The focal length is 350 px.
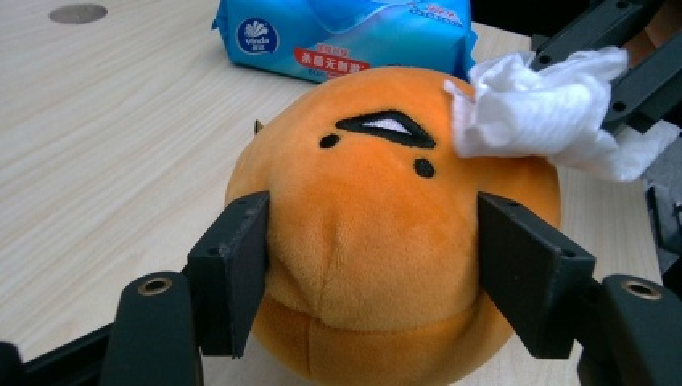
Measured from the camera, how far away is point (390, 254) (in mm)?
75

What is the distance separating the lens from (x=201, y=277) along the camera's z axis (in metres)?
0.065

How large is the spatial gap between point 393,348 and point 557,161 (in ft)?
0.225

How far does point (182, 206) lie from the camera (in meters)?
0.199

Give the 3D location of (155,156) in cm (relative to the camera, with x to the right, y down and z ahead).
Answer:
(-11.9, -2.3, 22.3)

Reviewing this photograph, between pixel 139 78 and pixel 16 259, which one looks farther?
pixel 139 78

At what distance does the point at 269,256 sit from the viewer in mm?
85

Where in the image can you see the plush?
(386, 234)

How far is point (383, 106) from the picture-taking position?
9.6cm

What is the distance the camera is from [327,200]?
8.0cm

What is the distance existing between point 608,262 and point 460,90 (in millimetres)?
171

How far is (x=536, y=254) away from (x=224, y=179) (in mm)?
185

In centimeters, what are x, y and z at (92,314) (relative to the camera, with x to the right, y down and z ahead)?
(-11.1, 5.4, 15.5)

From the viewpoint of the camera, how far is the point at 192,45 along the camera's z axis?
1.053 ft

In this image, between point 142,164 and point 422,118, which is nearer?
point 422,118

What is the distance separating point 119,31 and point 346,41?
22.7 cm

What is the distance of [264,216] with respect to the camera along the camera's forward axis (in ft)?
0.275

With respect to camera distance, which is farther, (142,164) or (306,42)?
(306,42)
